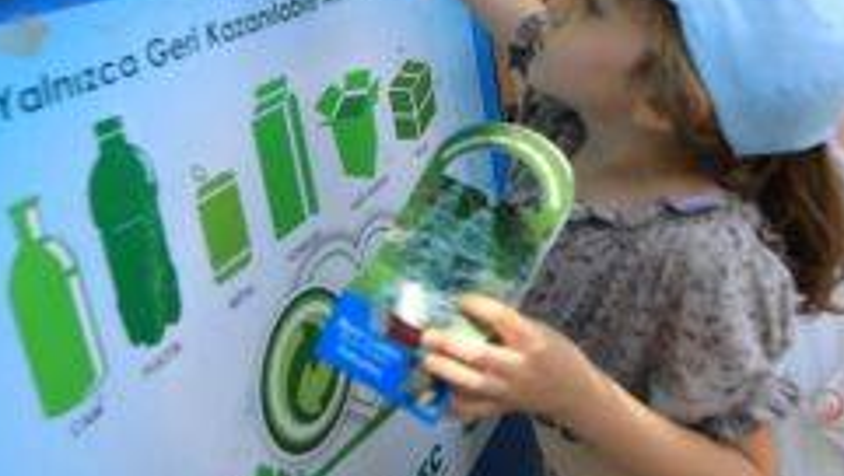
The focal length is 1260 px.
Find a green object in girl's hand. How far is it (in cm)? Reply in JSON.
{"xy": [446, 260], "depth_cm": 101.4}
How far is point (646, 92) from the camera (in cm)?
111.8
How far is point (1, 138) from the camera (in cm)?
100.1
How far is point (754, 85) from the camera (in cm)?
105.8
